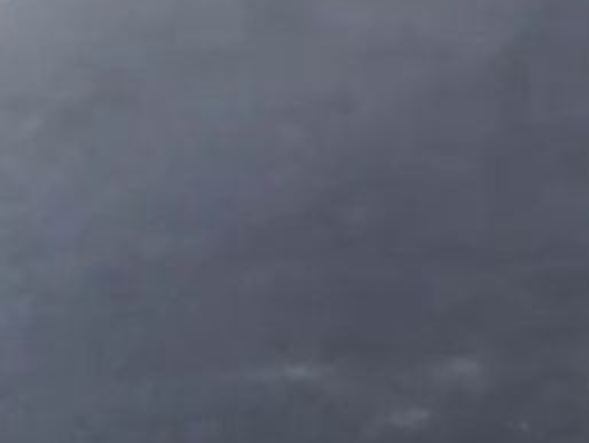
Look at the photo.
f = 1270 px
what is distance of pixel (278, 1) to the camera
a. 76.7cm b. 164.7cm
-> a
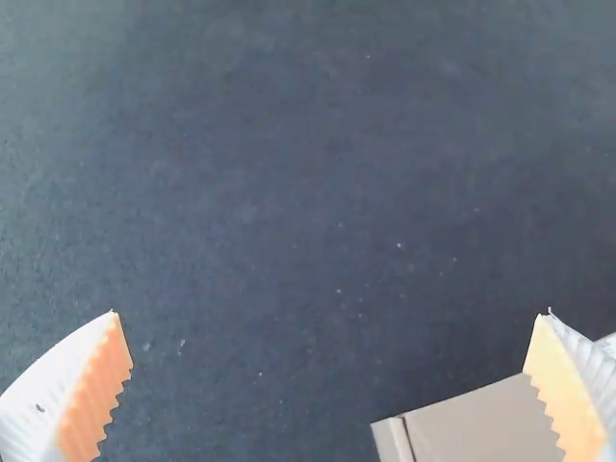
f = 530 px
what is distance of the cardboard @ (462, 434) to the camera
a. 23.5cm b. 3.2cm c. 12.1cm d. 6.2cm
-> a
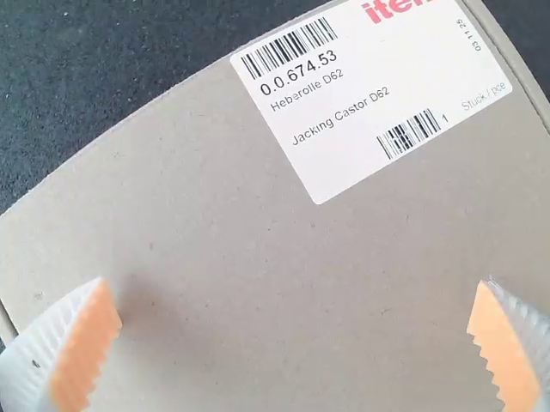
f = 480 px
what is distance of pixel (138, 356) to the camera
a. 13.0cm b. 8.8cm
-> a
